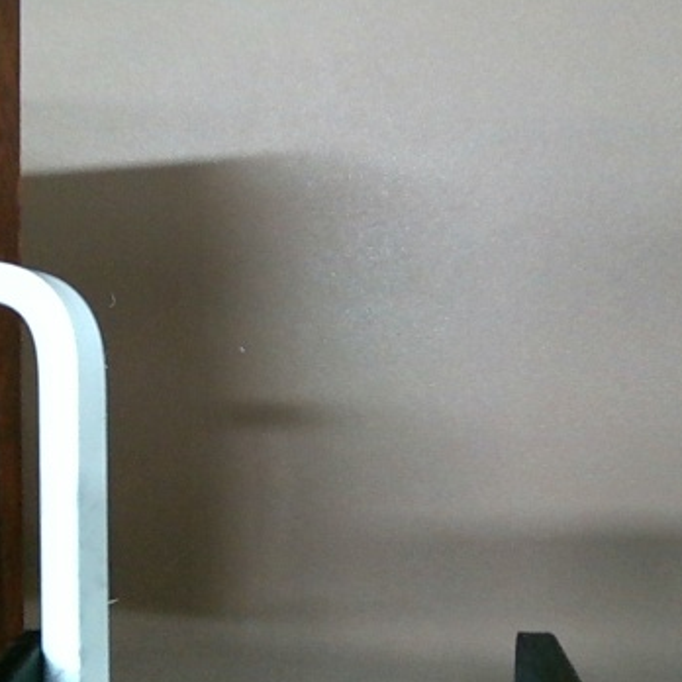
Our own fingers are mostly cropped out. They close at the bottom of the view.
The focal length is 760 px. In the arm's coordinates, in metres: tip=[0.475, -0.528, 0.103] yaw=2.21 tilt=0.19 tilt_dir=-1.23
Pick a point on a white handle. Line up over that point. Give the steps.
White handle: at (63, 326)
Spot straight below the gripper: (367, 526)
Gap right in the image ≈ -0.033 m
Gap up in the image ≈ 0.071 m
Image right, in the arm's axes = (cos(yaw), sin(yaw)) = (cos(2.21), sin(2.21)) = (-0.597, 0.803)
Image up, in the arm's axes = (-sin(yaw), cos(yaw)) = (-0.803, -0.597)
Move = gap right × image right + gap up × image up = -0.033 × (-0.597, 0.803) + 0.071 × (-0.803, -0.597) = (-0.037, -0.069) m
Goal = tip + move = (0.475, -0.528) + (-0.037, -0.069) = (0.438, -0.597) m
Distance to move = √((-0.037)² + (-0.069)²) = 0.078 m
Lined up before the move (within 0.02 m)? 0.078 ≥ 0.02, so no
